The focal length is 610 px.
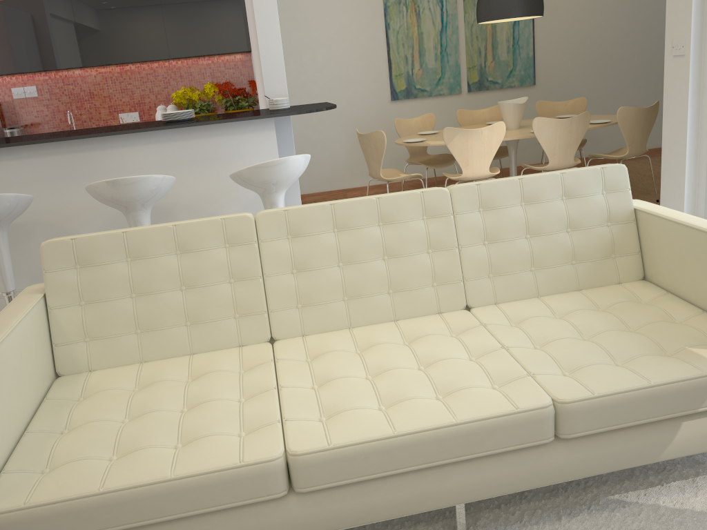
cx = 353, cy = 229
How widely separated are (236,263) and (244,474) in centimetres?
89

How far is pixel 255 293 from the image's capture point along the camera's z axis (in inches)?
91.6

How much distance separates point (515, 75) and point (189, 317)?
227 inches

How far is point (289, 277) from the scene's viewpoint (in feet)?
7.73

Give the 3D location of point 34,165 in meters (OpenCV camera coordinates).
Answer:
(-1.82, -0.36, 3.48)

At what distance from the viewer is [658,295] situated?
241 centimetres

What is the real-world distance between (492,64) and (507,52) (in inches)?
8.3

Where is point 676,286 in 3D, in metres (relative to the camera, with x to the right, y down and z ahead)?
(1.26, 0.22, 2.37)

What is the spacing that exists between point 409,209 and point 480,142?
8.73 feet

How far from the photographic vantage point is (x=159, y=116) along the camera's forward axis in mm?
6231

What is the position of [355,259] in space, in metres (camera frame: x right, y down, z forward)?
(0.01, 0.12, 2.39)

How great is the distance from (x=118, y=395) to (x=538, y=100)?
20.6 ft

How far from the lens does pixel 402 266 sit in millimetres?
2414

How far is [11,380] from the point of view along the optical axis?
1.86 m

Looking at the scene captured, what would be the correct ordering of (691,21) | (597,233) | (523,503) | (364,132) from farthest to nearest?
(364,132)
(691,21)
(597,233)
(523,503)

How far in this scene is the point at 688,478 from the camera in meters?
2.02

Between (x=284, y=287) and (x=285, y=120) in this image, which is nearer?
(x=284, y=287)

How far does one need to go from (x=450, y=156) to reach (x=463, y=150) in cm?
125

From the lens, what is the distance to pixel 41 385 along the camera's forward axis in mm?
2079

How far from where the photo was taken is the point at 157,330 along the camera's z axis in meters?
2.27

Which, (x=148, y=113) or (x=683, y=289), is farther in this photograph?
(x=148, y=113)

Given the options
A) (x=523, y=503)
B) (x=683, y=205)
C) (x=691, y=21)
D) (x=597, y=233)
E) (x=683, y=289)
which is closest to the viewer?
(x=523, y=503)

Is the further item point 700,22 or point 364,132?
point 364,132
